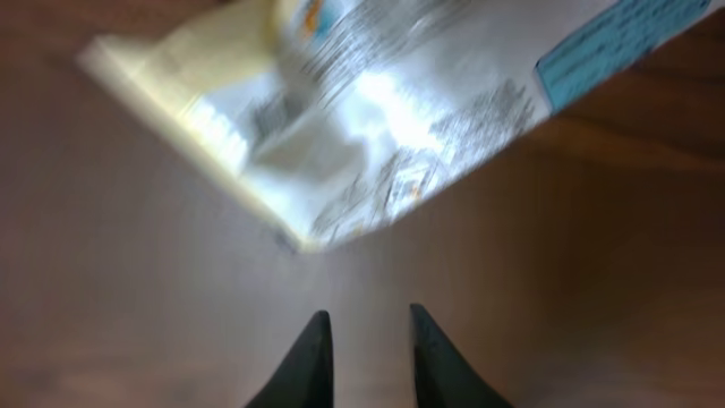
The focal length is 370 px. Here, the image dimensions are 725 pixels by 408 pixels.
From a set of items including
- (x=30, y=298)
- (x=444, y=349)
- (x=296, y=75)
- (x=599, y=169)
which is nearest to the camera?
(x=444, y=349)

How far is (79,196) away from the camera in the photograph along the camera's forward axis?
0.192 meters

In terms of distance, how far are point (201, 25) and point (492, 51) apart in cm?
9.2

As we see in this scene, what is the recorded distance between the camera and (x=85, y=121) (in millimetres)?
174

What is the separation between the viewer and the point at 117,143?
17.9 centimetres

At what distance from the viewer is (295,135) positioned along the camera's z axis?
12.7cm

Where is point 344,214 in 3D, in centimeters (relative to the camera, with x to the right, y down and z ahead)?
(-0.6, 0.5, 16.0)

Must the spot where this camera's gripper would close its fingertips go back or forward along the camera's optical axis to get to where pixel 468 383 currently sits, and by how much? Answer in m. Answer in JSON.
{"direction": "back", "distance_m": 0.037}

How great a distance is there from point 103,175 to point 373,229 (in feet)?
0.470

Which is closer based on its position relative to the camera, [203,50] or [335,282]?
[203,50]

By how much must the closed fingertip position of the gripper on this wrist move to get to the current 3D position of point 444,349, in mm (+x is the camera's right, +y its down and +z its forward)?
(16, -7, -26)

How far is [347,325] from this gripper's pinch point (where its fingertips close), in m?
0.152

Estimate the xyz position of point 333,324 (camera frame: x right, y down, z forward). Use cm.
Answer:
(-1.7, 8.0, 23.9)

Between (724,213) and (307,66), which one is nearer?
(307,66)

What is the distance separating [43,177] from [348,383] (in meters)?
0.227

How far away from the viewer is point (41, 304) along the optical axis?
22.7 centimetres

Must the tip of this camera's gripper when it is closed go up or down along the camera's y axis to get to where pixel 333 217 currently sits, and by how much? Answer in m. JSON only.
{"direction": "up", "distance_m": 0.029}

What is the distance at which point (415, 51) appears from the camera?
12.3 cm

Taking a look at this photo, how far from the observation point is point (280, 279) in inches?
8.69

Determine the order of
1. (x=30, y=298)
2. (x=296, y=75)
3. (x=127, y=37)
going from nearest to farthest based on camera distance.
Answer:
(x=296, y=75) < (x=127, y=37) < (x=30, y=298)

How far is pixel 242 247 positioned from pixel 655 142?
0.225 metres

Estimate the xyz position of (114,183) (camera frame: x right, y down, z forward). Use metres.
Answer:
(-0.127, -0.010, 0.189)

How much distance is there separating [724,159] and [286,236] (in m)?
0.234

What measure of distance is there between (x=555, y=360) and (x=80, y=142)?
0.322 m

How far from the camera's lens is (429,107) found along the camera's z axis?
0.136 meters

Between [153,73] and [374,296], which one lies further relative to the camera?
[374,296]

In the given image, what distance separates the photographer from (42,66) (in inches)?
6.36
